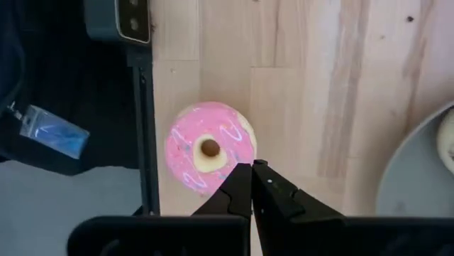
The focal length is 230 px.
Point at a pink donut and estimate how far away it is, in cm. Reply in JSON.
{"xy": [208, 121], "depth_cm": 19.0}
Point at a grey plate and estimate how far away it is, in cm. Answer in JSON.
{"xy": [416, 185], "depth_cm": 20.2}
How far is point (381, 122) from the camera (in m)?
0.202
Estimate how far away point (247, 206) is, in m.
0.063
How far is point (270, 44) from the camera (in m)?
0.198
